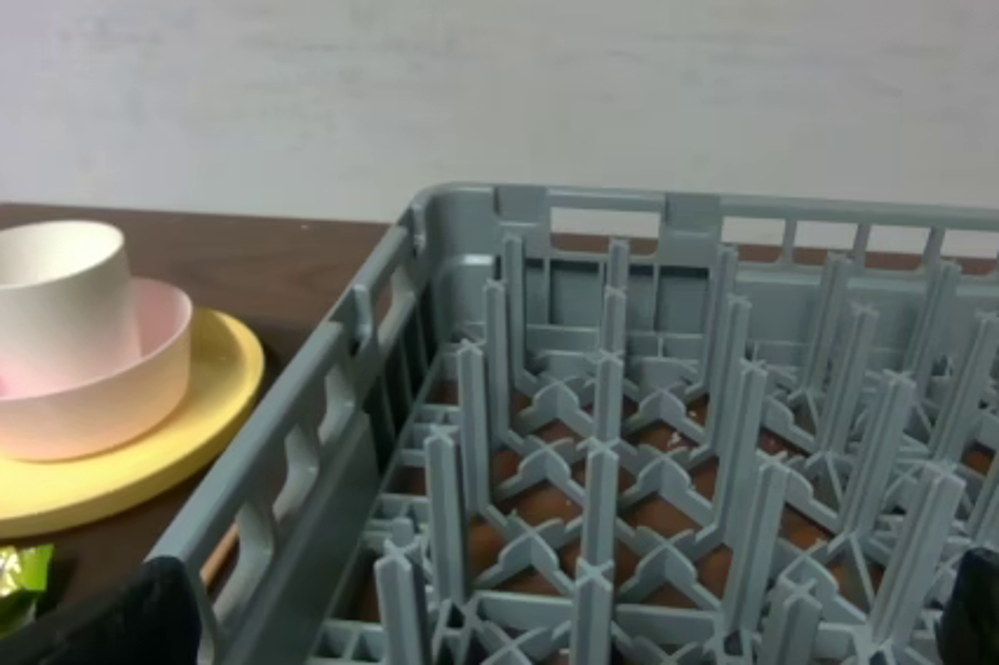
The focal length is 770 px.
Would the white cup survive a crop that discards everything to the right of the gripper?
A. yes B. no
A.
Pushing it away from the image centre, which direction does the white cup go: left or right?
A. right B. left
B.
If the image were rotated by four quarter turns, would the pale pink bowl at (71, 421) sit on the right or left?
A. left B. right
A.
